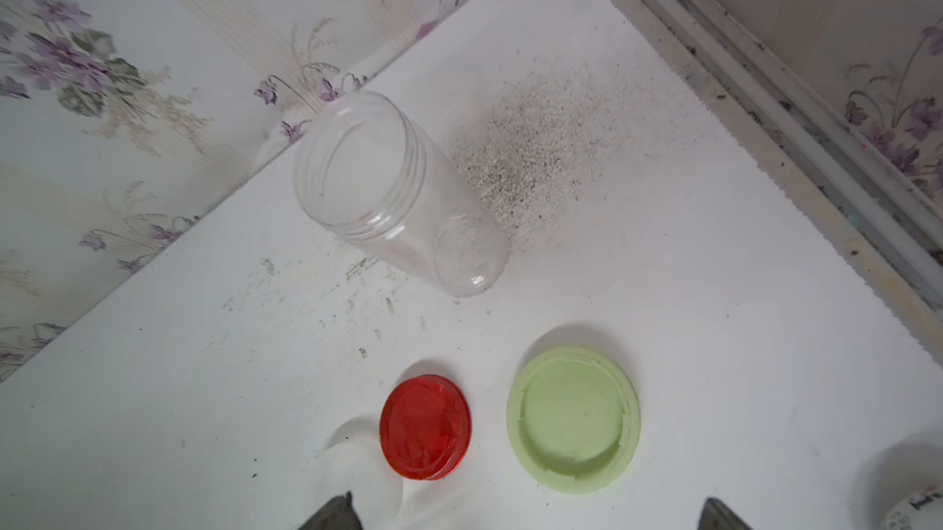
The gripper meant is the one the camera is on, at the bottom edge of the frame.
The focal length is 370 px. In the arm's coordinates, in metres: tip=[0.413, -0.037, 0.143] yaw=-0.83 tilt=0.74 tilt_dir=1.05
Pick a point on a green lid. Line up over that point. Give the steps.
Green lid: at (572, 411)
Spot straight below the gripper: (585, 456)
Offset right in the image: about -0.007 m
Offset up in the image: about 0.024 m
Image right, in the arm's axes = (cos(yaw), sin(yaw)) = (cos(-0.83), sin(-0.83)) = (0.675, -0.738)
Image up, in the arm's axes = (-sin(yaw), cos(yaw)) = (0.738, 0.675)
Move = offset right * image right + offset up * image up = -0.007 * (0.675, -0.738) + 0.024 * (0.738, 0.675) = (0.013, 0.021) m
New position = tip + move = (0.413, -0.037) + (0.013, 0.021) = (0.426, -0.016) m
Length of the move = sqrt(0.013^2 + 0.021^2) = 0.025 m
Already lined up (within 0.02 m)? 0.025 >= 0.02, so no
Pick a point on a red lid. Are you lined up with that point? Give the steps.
Red lid: at (423, 427)
Spot straight below the gripper: (585, 456)
Offset right in the image: about -0.104 m
Offset up in the image: about 0.014 m
Image right, in the arm's axes = (cos(yaw), sin(yaw)) = (cos(-0.83), sin(-0.83)) = (0.675, -0.738)
Image up, in the arm's axes = (-sin(yaw), cos(yaw)) = (0.738, 0.675)
Move = offset right * image right + offset up * image up = -0.104 * (0.675, -0.738) + 0.014 * (0.738, 0.675) = (-0.060, 0.086) m
New position = tip + move = (0.413, -0.037) + (-0.060, 0.086) = (0.353, 0.049) m
Length of the move = sqrt((-0.060)^2 + 0.086^2) = 0.105 m
Lined up (within 0.02 m)? 0.105 >= 0.02, so no
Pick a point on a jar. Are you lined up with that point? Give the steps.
Jar: at (380, 187)
Spot straight below the gripper: (585, 456)
Offset right in the image: about -0.072 m
Offset up in the image: about 0.114 m
Image right, in the arm's axes = (cos(yaw), sin(yaw)) = (cos(-0.83), sin(-0.83)) = (0.675, -0.738)
Image up, in the arm's axes = (-sin(yaw), cos(yaw)) = (0.738, 0.675)
Move = offset right * image right + offset up * image up = -0.072 * (0.675, -0.738) + 0.114 * (0.738, 0.675) = (0.036, 0.130) m
New position = tip + move = (0.413, -0.037) + (0.036, 0.130) = (0.449, 0.093) m
Length of the move = sqrt(0.036^2 + 0.130^2) = 0.135 m
Lined up (within 0.02 m)? 0.135 >= 0.02, so no
